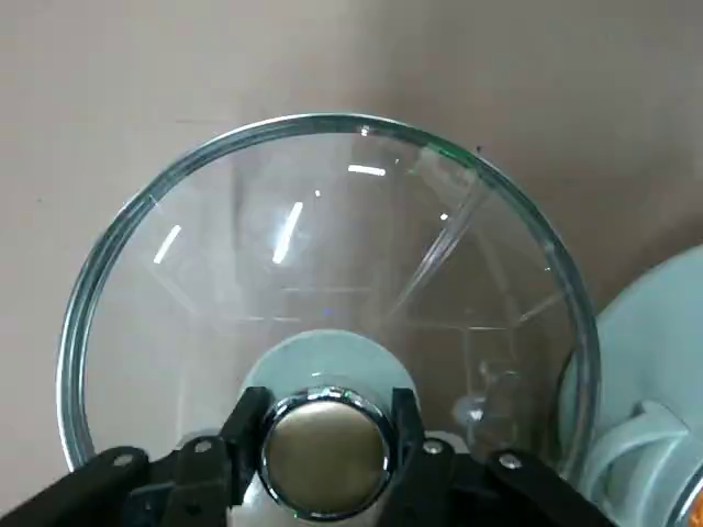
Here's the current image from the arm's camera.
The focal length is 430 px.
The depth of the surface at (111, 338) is 0.286 m.
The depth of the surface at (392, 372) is 0.144 m.
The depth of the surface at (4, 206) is 0.299 m.
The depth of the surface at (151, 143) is 0.282 m.
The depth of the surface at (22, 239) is 0.306 m.
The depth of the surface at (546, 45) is 0.257 m.
